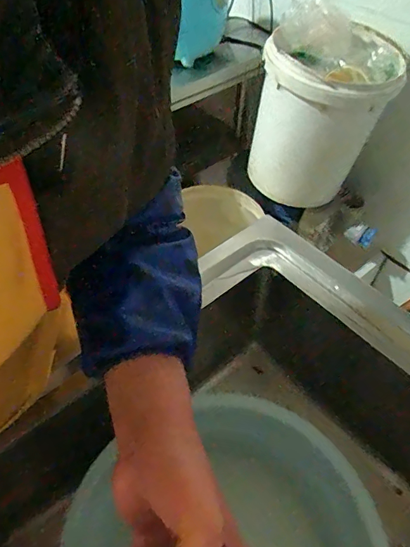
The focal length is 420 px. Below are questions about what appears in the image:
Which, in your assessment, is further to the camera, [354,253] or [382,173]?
[382,173]

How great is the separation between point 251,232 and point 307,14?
51.7 centimetres

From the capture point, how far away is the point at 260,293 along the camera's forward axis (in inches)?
24.99

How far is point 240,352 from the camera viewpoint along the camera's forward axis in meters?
0.645

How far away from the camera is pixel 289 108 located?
2.860 feet

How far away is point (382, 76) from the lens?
0.869 m

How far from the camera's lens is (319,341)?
0.591m

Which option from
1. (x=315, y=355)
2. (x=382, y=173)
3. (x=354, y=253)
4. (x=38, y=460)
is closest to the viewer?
(x=38, y=460)

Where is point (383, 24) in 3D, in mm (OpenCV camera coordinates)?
(459, -640, 1069)

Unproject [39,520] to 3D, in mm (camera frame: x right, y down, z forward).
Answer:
(-198, 296, 502)

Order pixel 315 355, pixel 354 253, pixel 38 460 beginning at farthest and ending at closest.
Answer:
pixel 354 253 > pixel 315 355 > pixel 38 460

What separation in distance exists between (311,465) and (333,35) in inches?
32.53

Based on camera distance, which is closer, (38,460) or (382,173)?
(38,460)

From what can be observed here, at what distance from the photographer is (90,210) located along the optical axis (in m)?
0.318

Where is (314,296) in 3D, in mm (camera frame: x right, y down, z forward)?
(156, 33, 596)

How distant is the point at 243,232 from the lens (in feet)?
3.797

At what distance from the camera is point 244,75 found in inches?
48.64

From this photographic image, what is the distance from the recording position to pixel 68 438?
0.534 meters

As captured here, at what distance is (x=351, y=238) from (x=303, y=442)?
28.01 inches

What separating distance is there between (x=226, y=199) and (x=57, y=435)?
800 mm

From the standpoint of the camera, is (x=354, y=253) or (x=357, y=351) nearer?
(x=357, y=351)

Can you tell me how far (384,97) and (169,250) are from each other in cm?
73.3

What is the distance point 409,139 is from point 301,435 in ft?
2.861
